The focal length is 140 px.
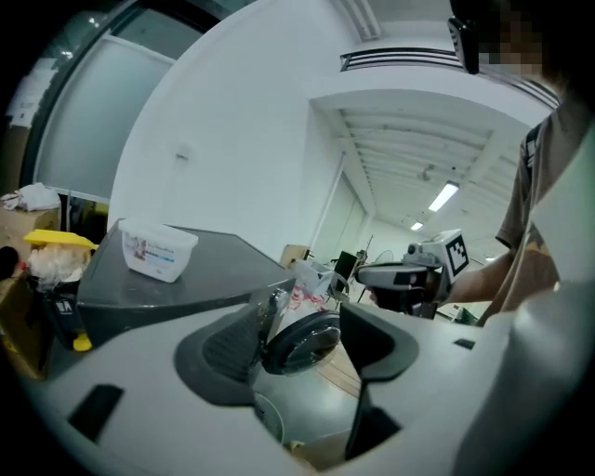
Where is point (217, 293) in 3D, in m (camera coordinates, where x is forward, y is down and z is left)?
(0.268, 0.124, 0.177)

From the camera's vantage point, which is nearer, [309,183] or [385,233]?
[309,183]

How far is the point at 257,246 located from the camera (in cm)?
142.2

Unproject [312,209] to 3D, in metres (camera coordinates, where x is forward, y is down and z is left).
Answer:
(1.970, -0.387, -0.202)

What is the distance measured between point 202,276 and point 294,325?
0.406 meters

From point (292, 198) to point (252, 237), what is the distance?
62.9cm

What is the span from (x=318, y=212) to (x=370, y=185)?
7.203ft

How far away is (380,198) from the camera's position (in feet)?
12.427

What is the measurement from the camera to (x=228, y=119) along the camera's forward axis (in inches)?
29.54

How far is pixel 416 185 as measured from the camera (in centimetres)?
222.9

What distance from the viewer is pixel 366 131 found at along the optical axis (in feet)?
5.264

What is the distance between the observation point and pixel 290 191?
1.492 meters

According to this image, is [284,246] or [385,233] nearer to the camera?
[284,246]

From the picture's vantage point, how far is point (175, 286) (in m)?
0.224

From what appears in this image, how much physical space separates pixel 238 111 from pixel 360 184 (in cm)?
307.8

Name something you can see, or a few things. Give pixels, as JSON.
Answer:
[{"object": "white box", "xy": [158, 248]}]

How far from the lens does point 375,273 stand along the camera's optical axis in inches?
7.14

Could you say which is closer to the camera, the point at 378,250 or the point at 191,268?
the point at 191,268
